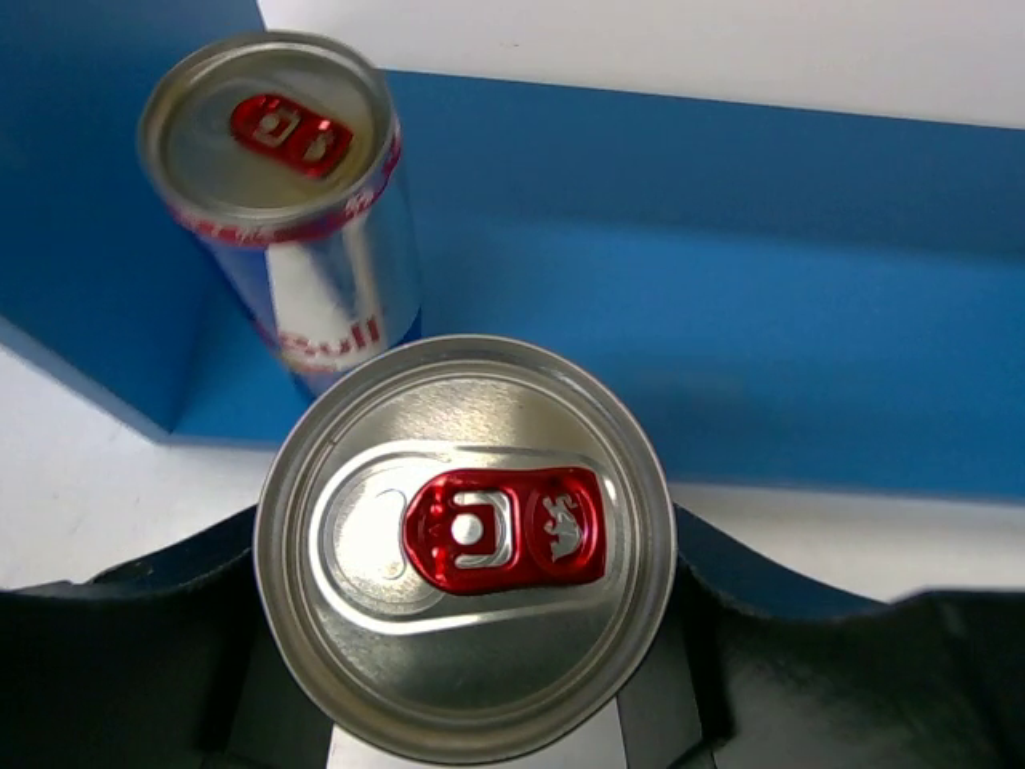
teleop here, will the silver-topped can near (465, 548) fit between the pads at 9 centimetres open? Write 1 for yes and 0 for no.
1
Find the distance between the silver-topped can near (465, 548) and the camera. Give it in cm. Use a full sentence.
The silver-topped can near (465, 548) sits 7.9 centimetres from the camera.
